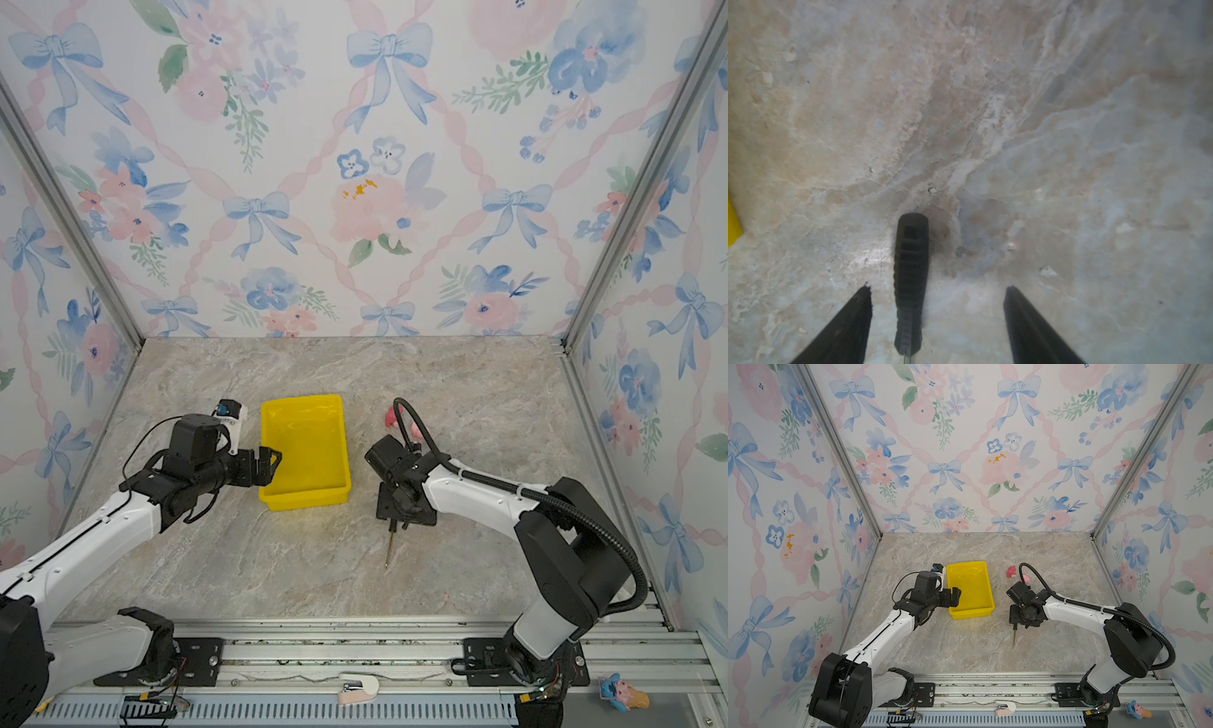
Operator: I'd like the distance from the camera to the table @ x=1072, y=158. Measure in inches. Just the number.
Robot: 4.2
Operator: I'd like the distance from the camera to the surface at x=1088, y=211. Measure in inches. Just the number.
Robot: 4.4
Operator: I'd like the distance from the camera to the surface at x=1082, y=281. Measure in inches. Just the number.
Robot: 4.8
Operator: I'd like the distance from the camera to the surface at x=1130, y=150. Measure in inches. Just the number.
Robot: 4.3
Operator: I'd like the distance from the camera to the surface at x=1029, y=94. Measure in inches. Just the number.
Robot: 3.9
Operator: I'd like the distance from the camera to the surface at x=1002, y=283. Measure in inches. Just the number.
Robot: 4.7
